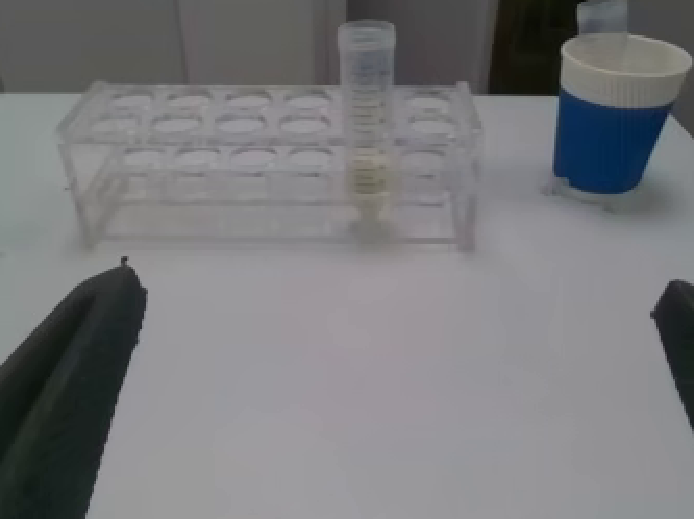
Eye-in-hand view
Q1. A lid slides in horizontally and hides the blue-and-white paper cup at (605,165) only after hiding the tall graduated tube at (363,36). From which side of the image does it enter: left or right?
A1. Left

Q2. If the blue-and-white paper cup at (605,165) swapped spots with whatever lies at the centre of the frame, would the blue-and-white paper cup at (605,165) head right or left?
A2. Left

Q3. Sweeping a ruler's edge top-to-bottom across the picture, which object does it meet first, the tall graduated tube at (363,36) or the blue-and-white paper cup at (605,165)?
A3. The tall graduated tube

